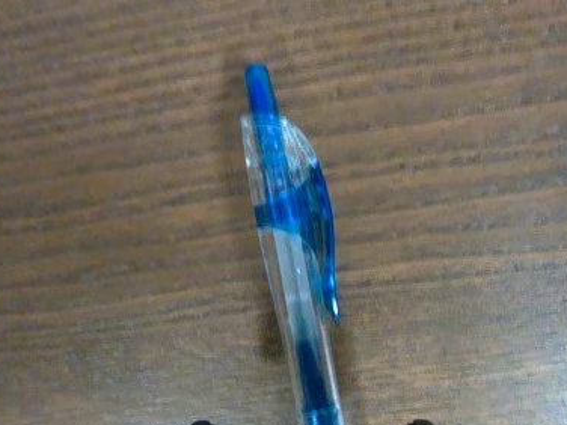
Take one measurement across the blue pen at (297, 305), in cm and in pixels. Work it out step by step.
Real size ~ 1.4 cm
Opposite edges: (277, 309), (336, 298)
Size in the image = sqrt((336 - 277)**2 + (309 - 298)**2) = 60 px
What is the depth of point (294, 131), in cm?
10.4
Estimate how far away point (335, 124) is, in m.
0.110
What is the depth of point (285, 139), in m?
0.102
